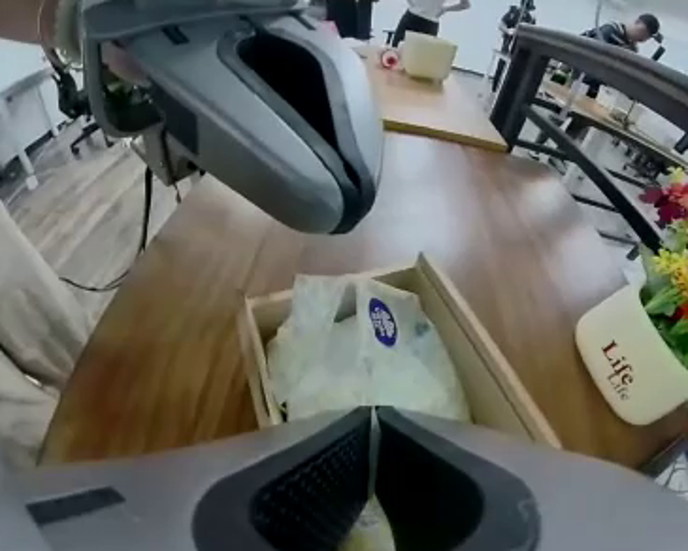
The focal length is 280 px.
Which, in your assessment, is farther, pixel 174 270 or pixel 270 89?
pixel 174 270

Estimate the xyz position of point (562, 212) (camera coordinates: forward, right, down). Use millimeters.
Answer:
(379, 352, -104)

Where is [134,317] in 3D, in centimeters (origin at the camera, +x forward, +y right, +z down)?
(22.1, -18.1, 3.6)

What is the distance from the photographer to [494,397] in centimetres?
13.1

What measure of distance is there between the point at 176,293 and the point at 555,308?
1.214 feet

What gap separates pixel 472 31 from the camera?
3.632m

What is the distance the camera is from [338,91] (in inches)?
3.86

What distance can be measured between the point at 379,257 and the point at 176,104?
8.96 inches

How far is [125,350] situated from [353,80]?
24.8 centimetres

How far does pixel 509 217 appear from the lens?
1.152ft

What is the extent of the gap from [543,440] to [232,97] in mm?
186

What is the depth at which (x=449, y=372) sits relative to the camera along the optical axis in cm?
15.7

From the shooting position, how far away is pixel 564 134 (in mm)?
534

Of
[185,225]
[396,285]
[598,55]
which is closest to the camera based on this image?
[396,285]

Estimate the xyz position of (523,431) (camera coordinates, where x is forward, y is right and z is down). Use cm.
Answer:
(11.5, 8.7, 7.8)

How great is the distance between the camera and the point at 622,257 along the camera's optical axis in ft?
4.405

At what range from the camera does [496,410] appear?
13.1 cm

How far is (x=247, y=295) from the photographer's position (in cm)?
24.4

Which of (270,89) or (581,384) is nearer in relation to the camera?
(270,89)

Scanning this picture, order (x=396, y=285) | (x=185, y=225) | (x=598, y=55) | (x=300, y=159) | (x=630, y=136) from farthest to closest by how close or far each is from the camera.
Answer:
(x=630, y=136) → (x=598, y=55) → (x=185, y=225) → (x=396, y=285) → (x=300, y=159)

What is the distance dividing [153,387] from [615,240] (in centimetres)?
237.4

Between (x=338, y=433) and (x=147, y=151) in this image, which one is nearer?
(x=338, y=433)

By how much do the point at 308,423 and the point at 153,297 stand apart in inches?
8.38
